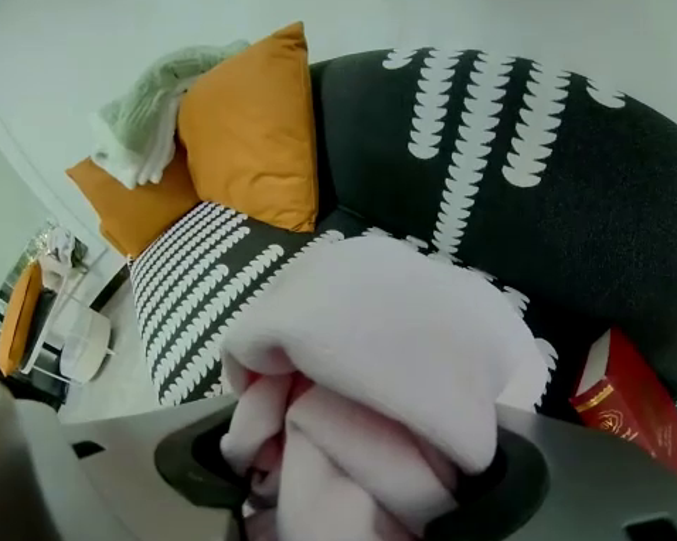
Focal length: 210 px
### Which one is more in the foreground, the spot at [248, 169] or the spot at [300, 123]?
the spot at [300, 123]

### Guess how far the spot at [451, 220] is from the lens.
30.4 cm

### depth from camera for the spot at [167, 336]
34.9 cm

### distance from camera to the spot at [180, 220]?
64.7 cm

